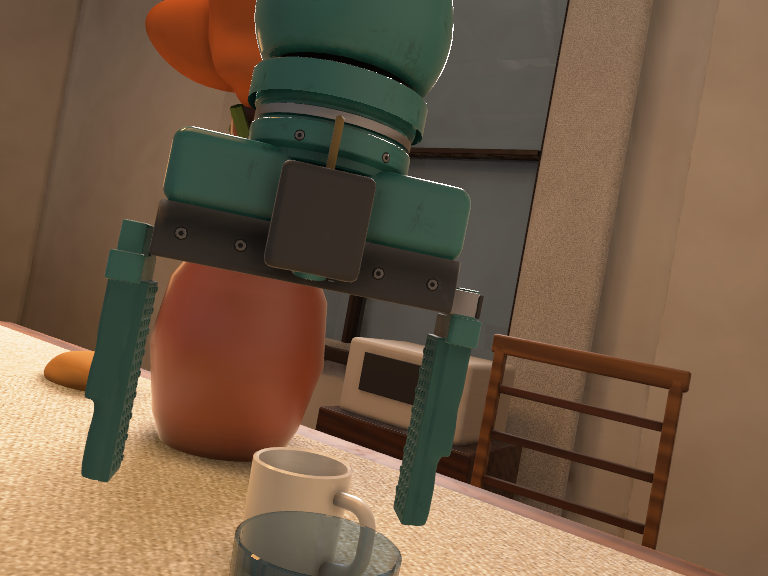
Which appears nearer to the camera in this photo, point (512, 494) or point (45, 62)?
point (512, 494)

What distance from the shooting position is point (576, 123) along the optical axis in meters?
2.519

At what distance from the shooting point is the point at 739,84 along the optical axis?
2295 millimetres

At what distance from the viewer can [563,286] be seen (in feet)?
8.114

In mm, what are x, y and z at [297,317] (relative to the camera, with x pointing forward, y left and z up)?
(742, 97, -33)

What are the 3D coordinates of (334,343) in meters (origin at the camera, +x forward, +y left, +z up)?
(3.278, 0.246, -0.276)

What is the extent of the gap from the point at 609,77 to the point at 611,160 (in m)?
0.321

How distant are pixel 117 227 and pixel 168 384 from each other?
4070 millimetres

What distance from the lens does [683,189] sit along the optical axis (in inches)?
95.80

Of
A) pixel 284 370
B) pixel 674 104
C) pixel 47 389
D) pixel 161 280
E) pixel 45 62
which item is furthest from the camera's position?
pixel 45 62

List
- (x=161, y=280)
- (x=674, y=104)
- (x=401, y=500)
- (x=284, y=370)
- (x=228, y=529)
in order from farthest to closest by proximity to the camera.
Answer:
1. (x=161, y=280)
2. (x=674, y=104)
3. (x=284, y=370)
4. (x=228, y=529)
5. (x=401, y=500)

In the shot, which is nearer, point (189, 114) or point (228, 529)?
point (228, 529)

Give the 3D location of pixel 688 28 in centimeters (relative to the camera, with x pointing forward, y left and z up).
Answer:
(249.0, -114.9, 97.9)

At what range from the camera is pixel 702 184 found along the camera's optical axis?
2.325 metres

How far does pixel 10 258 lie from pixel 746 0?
4.872 metres

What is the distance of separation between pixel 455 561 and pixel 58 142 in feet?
17.397

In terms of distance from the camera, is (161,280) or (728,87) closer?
(728,87)

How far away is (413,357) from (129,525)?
1.636 m

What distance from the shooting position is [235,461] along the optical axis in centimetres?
74.0

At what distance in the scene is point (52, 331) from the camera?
475.9 centimetres

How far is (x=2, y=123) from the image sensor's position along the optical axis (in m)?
4.733

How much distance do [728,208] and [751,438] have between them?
0.773 metres

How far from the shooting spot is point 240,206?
0.234 m
